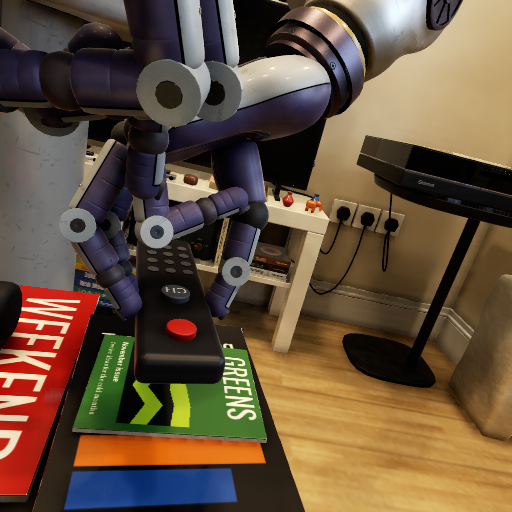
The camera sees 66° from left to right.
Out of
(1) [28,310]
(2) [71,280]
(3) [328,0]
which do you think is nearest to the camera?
(3) [328,0]

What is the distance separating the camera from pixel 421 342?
1.287 meters

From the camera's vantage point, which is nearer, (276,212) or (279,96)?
(279,96)

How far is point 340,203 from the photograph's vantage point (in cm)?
139.6

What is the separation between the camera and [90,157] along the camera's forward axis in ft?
3.451

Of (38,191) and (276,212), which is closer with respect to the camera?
(38,191)

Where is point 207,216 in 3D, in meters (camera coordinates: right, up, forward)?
(-0.026, 0.021, 0.212)

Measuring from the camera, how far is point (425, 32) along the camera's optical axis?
0.830 feet

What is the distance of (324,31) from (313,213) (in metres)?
0.914

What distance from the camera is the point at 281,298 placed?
1.443m

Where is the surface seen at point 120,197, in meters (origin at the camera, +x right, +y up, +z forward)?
(-0.079, 0.034, 0.230)

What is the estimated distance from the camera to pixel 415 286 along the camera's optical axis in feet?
4.995

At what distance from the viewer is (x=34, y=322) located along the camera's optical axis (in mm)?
348

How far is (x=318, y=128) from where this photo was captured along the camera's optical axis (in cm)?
114.2

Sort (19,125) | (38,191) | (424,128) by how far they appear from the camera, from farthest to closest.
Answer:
(424,128)
(38,191)
(19,125)

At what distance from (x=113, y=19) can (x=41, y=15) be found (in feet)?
0.329

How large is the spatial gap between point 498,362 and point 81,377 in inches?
44.47

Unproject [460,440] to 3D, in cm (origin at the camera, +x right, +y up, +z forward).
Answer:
(54.5, -49.2, 105.7)

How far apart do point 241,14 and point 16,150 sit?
739mm

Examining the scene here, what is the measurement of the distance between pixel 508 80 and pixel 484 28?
18.2cm

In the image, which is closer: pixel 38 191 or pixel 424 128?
pixel 38 191

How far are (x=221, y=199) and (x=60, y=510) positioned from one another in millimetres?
172

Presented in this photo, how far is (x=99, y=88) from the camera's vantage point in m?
0.101
